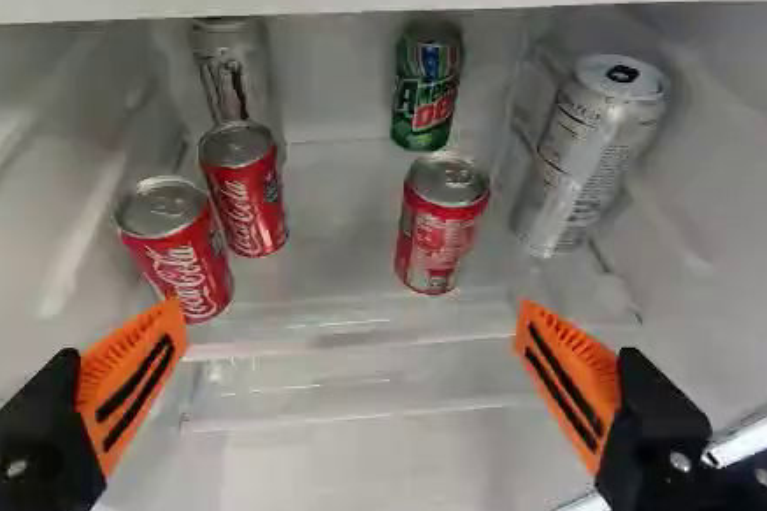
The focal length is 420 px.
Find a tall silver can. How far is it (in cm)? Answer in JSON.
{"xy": [590, 157], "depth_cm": 27.9}
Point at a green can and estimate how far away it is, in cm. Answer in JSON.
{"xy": [425, 88], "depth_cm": 39.8}
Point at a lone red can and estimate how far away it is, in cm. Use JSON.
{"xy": [443, 227], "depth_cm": 27.5}
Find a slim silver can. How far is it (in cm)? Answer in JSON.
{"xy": [234, 72], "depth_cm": 34.4}
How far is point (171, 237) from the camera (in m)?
0.250
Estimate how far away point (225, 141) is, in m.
0.311
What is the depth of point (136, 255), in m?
0.260
